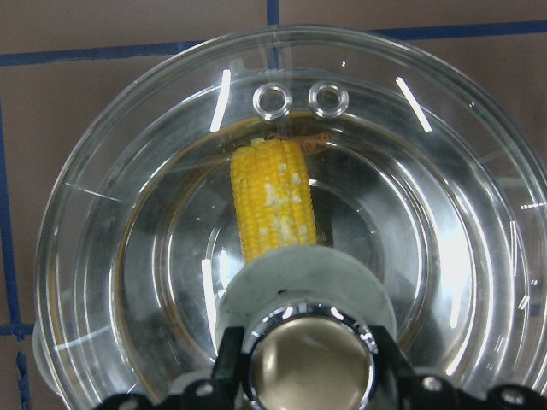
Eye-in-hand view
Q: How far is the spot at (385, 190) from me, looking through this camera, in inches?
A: 10.7 inches
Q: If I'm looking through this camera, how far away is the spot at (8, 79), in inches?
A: 13.5 inches
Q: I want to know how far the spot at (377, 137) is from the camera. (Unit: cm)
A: 22.4 centimetres
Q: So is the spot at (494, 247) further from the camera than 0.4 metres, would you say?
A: No
